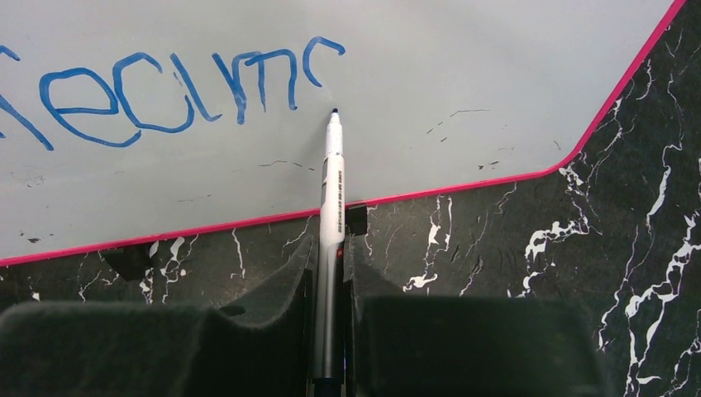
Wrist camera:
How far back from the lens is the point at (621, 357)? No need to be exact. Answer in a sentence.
Seen from the camera, the point at (621, 357) lies at a depth of 31 cm.

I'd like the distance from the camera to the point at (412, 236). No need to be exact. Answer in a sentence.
The camera depth at the point at (412, 236) is 28 cm.

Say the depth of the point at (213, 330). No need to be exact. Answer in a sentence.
In camera coordinates, the point at (213, 330) has a depth of 4 cm.

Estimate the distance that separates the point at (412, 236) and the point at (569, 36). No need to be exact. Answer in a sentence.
The straight-line distance between the point at (412, 236) and the point at (569, 36) is 16 cm.

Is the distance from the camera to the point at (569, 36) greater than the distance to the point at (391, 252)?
no

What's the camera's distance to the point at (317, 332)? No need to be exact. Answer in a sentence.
Seen from the camera, the point at (317, 332) lies at a depth of 11 cm.

